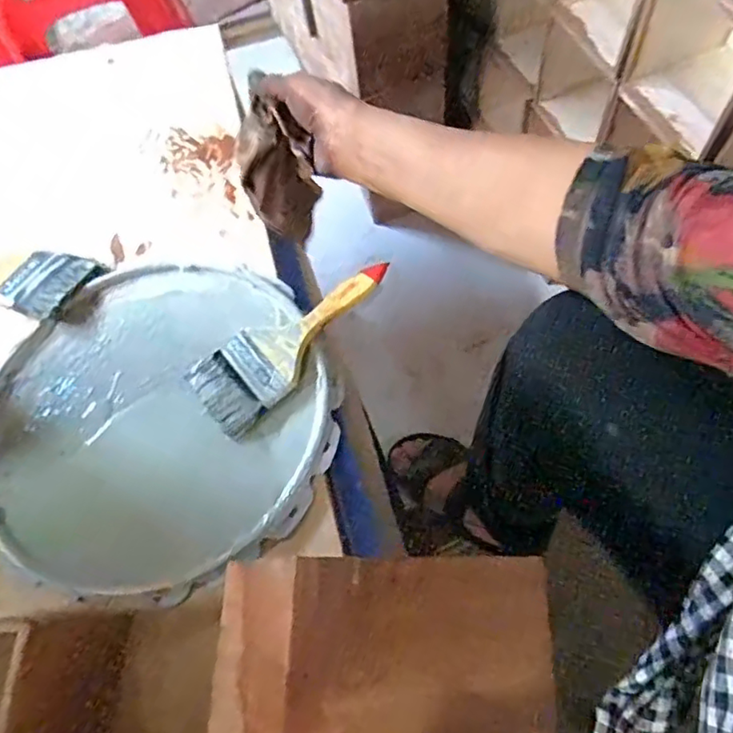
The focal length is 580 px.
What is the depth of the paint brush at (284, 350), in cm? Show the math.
Edge pixels: (205, 410), (388, 263)
Physical span across the line of sight ≈ 21.0 cm
Span in the image = sqrt((388 - 205)^2 + (410 - 263)^2) = 235 px
Depth = focal length * physical span / span in the image = 580 * 21.0 / 235 = 51.8 cm
